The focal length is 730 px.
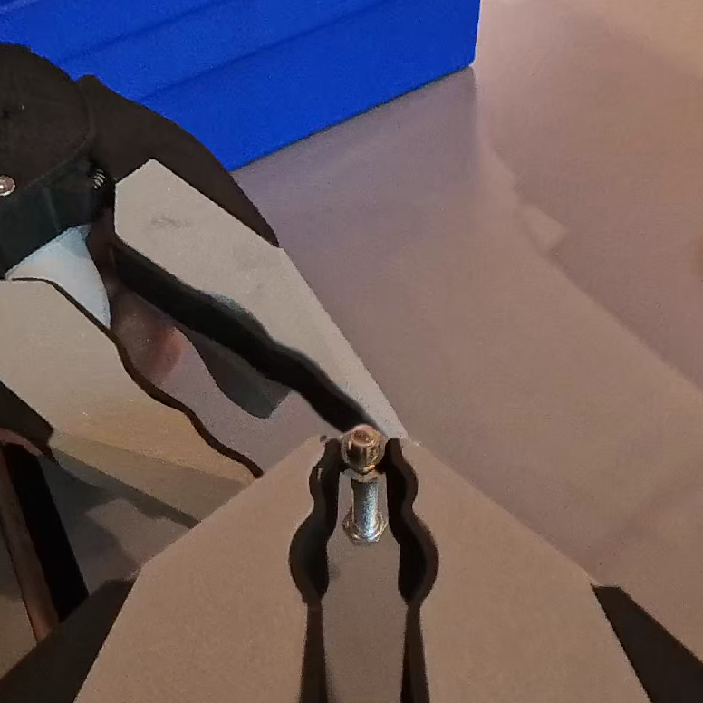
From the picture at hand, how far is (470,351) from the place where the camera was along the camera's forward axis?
295 millimetres

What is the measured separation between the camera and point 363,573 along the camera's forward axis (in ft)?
0.746

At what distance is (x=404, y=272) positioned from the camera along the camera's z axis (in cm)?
33.7

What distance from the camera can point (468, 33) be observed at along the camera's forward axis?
446 mm

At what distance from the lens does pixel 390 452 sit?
0.417 feet

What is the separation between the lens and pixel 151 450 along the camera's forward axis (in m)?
0.157
